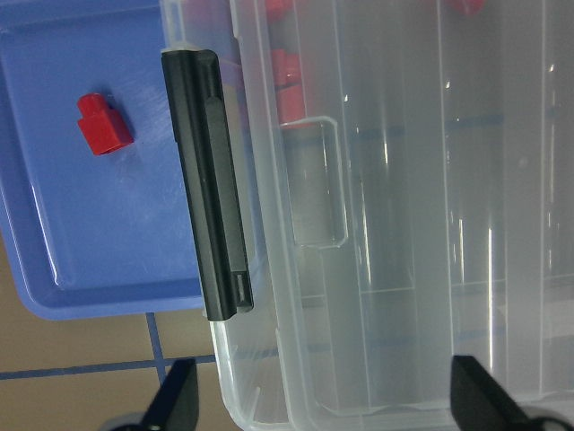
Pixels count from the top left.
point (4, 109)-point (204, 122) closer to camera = point (204, 122)
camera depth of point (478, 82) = 41cm
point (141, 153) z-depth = 43cm
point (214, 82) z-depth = 26cm
